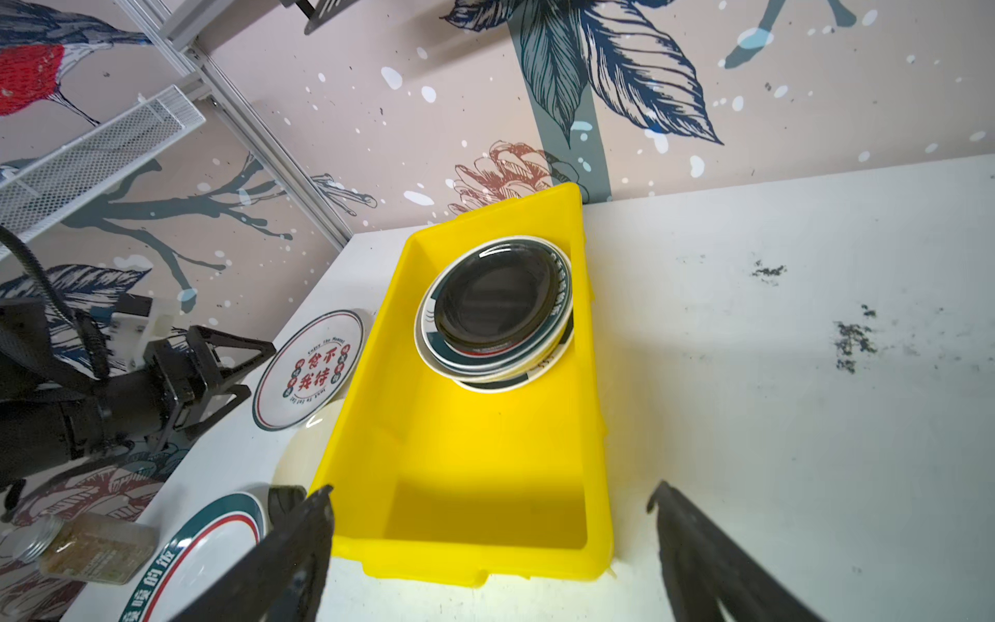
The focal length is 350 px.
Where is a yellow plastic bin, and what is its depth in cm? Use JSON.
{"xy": [483, 458], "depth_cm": 35.1}
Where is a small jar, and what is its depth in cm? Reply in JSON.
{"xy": [97, 546], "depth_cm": 41.8}
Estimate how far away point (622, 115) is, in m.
0.454
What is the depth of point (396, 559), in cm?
23.1
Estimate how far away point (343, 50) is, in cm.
52.4
